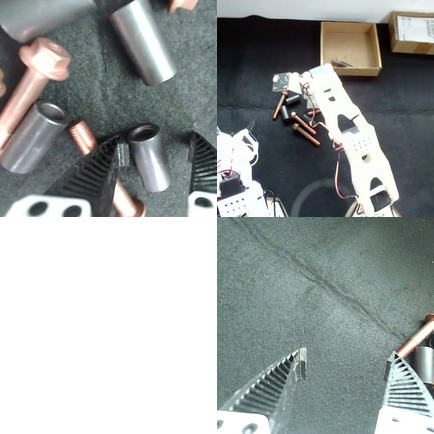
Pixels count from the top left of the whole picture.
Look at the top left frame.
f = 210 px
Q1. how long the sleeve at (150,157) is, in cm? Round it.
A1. Roughly 4 centimeters.

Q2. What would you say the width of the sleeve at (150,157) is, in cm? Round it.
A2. Roughly 2 centimeters.

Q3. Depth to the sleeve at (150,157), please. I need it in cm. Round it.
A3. Roughly 13 centimeters.

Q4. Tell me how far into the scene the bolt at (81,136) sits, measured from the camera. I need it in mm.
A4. Roughly 118 millimeters.

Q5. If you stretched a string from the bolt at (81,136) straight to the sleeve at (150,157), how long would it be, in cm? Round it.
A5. Roughly 4 centimeters.

